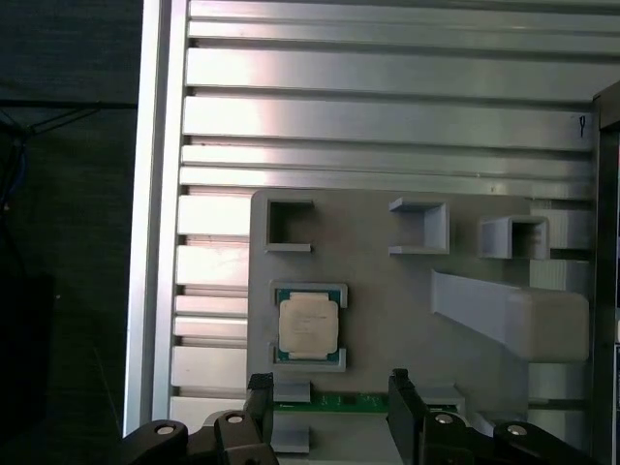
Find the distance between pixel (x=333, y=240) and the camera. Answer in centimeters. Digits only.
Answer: 29.7
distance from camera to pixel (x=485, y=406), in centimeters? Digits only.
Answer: 29.5
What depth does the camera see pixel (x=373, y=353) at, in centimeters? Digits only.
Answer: 29.5
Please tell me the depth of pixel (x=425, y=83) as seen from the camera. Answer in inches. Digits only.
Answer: 12.1
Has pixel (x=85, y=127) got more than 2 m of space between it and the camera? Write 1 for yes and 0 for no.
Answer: 0
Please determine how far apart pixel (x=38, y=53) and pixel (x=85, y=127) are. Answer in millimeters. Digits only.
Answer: 288
